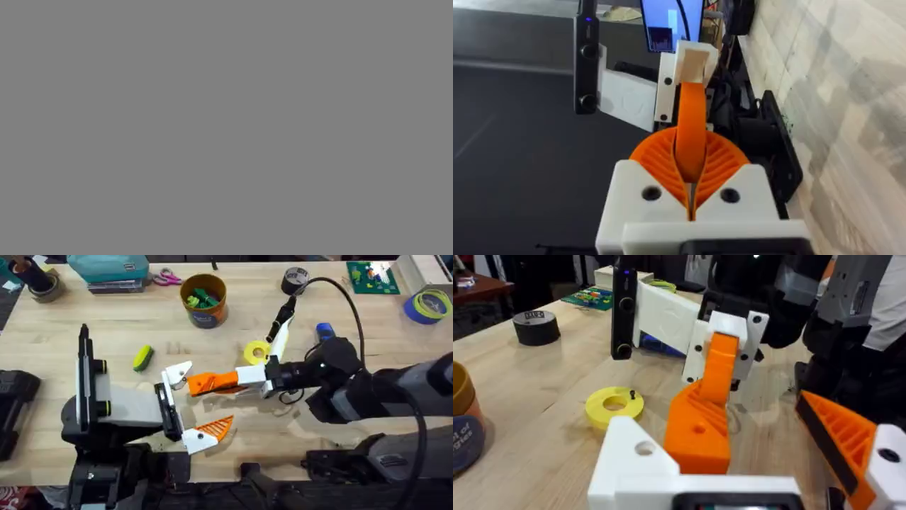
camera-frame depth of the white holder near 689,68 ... 222mm.
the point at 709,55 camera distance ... 215mm.
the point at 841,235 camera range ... 256mm.
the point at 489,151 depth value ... 2193mm.
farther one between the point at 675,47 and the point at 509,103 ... The point at 509,103.
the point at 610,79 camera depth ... 321mm.
